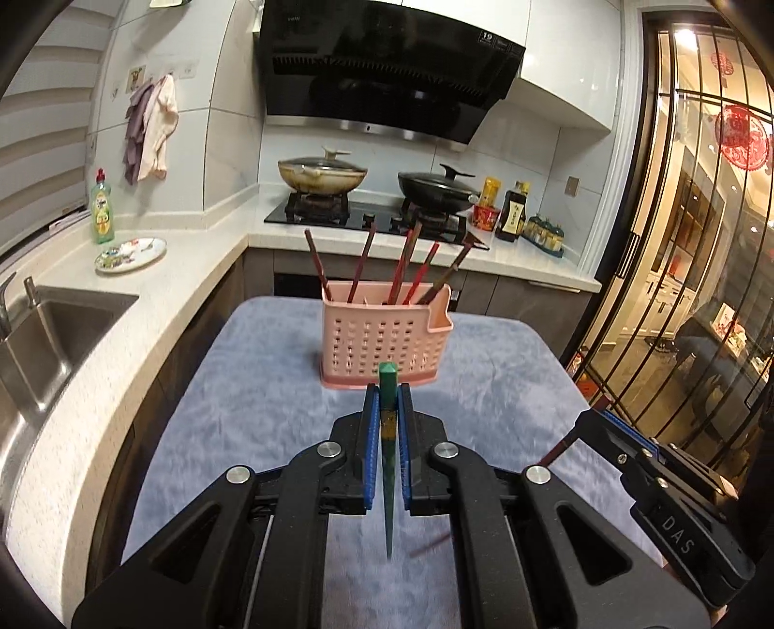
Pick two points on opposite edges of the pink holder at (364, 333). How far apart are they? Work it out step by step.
Actual size ≈ 17.9 cm
Edge pixels: (323, 334), (448, 337)
Size in pixels = sqrt((448 - 323)^2 + (337 - 334)^2) = 125 px
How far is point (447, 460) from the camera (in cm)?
7.0
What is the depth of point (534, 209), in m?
1.42
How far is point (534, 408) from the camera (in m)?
0.44
